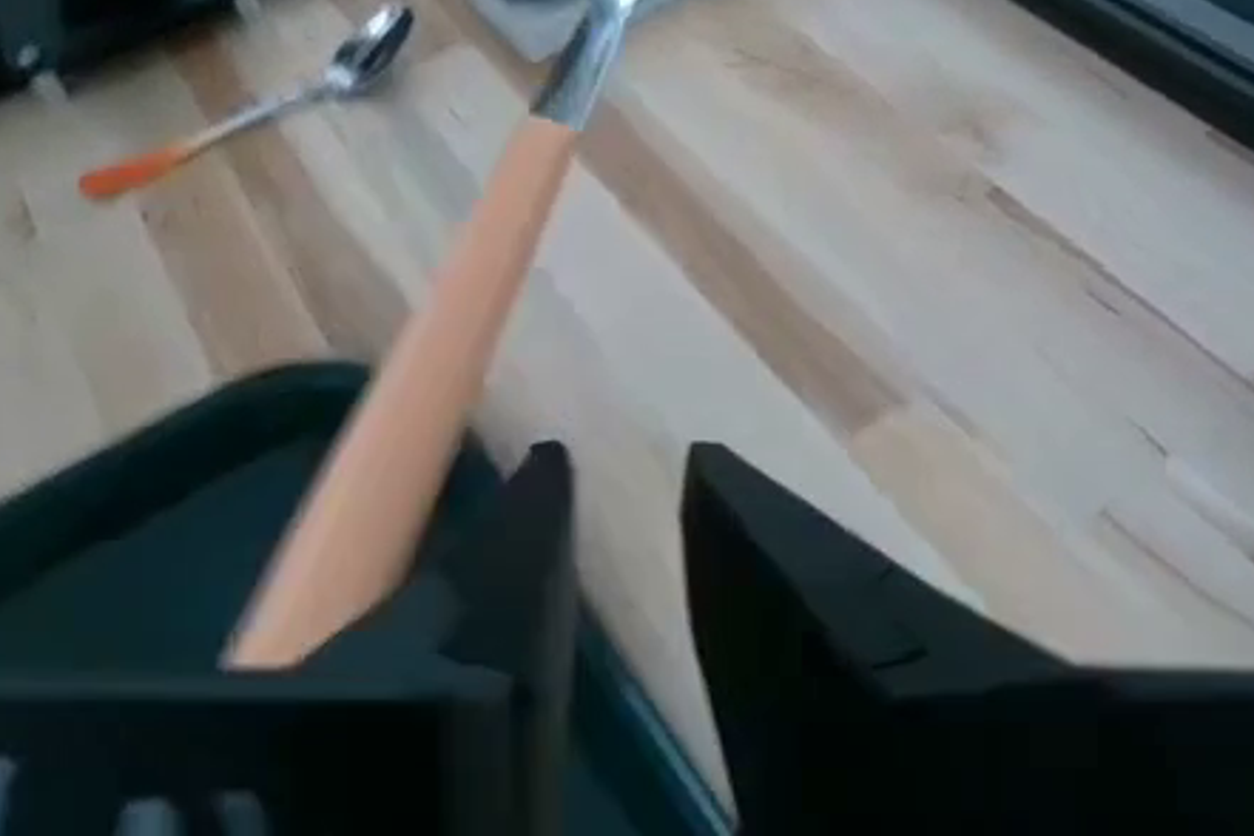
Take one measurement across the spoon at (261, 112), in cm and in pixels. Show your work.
Physical span ≈ 16.6 cm
Opposite edges: (106, 199), (411, 28)
Span in pixels = √((411 − 106)² + (199 − 28)²) = 350 px
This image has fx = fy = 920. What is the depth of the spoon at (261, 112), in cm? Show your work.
Depth = focal length × physical span / span in pixels = 920 × 16.6 / 350 = 43.6 cm
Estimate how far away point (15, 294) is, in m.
0.394
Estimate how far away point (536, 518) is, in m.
0.086
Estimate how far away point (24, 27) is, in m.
0.461
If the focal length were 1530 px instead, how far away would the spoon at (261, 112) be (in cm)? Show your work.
Depth = focal length × physical span / span in pixels = 1530 × 16.6 / 350 = 72.6 cm
